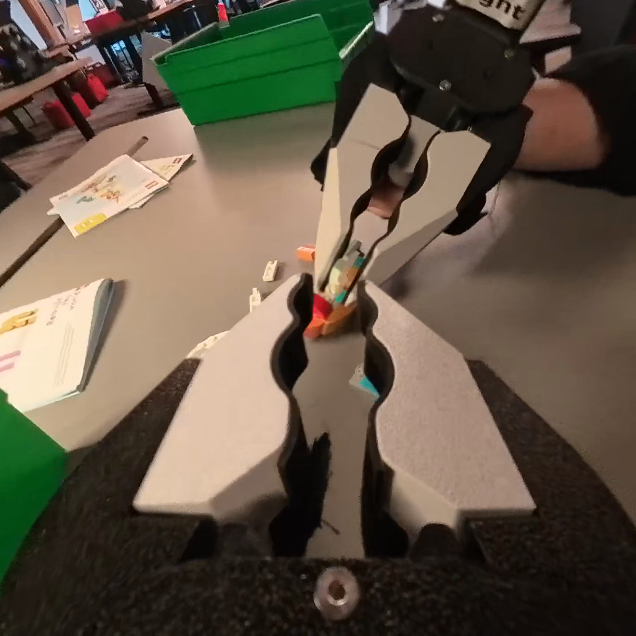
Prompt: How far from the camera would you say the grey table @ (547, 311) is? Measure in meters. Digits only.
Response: 0.21

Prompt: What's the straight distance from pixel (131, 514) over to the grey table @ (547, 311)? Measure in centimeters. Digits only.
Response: 22

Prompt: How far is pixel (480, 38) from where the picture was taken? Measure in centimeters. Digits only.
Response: 19

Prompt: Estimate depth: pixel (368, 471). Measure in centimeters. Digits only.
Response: 17

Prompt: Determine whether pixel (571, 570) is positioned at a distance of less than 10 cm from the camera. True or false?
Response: true

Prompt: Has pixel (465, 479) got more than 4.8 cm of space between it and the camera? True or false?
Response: true

